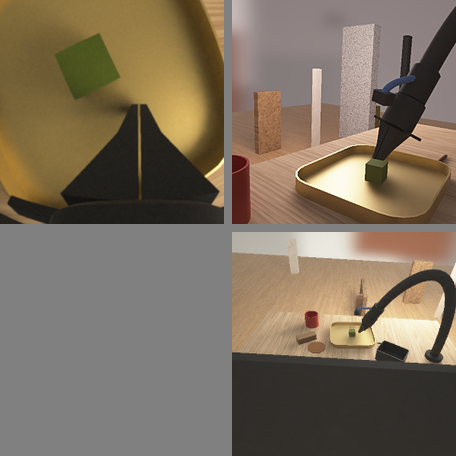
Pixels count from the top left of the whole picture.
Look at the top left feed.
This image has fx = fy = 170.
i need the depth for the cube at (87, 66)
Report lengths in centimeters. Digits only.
10.7

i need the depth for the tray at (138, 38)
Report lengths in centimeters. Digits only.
13.8

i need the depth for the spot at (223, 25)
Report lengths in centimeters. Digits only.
14.1

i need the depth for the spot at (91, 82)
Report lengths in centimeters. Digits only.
10.9

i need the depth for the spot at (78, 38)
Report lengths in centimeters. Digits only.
13.6

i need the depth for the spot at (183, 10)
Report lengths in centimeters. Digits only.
13.5

